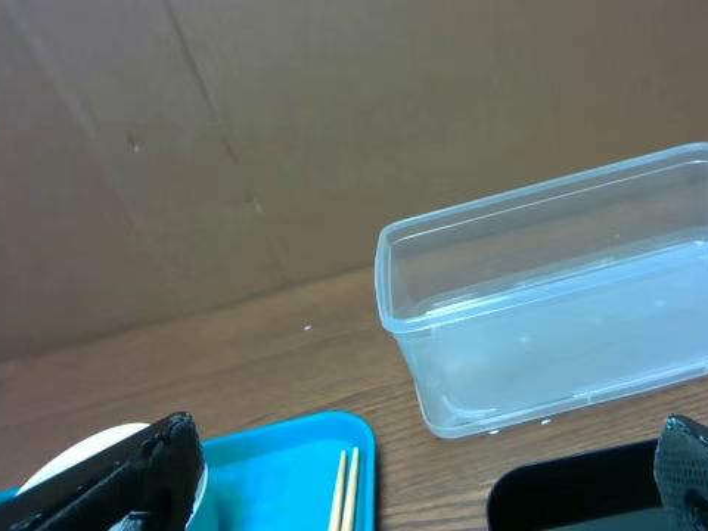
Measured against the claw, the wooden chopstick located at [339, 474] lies left.
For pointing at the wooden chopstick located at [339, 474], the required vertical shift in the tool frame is down.
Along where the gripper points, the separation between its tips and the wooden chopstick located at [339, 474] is 166 millimetres.
